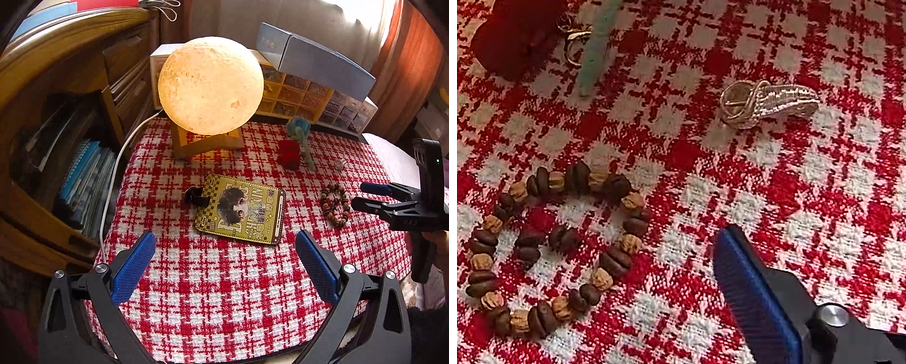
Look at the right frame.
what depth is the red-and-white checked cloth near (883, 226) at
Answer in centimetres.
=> Roughly 15.5 cm from the viewpoint.
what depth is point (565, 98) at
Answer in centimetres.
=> Roughly 18.4 cm from the viewpoint.
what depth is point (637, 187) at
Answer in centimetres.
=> Roughly 16.5 cm from the viewpoint.
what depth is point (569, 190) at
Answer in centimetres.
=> Roughly 16.5 cm from the viewpoint.
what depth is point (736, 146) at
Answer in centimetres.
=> Roughly 17.1 cm from the viewpoint.
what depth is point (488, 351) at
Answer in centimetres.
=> Roughly 14.1 cm from the viewpoint.
